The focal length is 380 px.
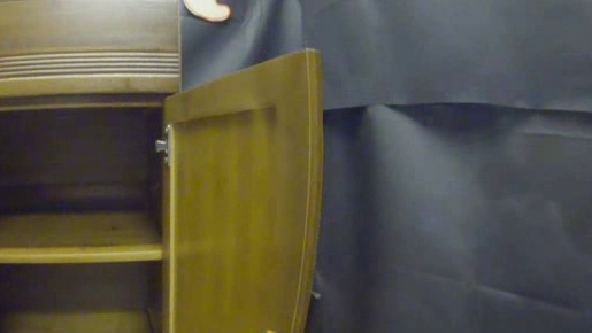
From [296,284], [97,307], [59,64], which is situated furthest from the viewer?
[97,307]

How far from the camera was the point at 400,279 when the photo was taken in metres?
0.863

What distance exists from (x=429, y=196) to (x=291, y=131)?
694mm

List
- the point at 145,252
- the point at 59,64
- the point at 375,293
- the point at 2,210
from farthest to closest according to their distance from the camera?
the point at 375,293
the point at 2,210
the point at 145,252
the point at 59,64

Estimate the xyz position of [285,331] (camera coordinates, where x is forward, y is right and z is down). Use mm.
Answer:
(218, 0, 120)

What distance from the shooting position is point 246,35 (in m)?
1.150

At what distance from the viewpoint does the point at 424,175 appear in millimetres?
843

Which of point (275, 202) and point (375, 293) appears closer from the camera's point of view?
point (275, 202)

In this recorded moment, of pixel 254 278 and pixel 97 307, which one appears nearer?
pixel 254 278

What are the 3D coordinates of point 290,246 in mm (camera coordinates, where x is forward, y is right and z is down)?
(222, -2, 55)

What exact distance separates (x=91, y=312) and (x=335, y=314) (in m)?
0.738

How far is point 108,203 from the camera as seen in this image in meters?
0.736

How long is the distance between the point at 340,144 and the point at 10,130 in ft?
3.022

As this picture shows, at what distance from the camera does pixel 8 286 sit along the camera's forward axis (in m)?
0.601

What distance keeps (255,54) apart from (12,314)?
112.6cm

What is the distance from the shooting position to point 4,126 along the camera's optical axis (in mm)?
599

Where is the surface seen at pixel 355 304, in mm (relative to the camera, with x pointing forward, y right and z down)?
(1007, 202, 443)

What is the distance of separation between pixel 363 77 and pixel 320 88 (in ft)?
2.799

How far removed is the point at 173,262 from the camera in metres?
0.424

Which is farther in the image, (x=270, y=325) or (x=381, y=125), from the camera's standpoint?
(x=381, y=125)

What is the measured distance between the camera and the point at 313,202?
8.21 inches

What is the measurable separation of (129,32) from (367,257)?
0.835 metres

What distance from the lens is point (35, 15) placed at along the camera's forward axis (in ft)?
1.116
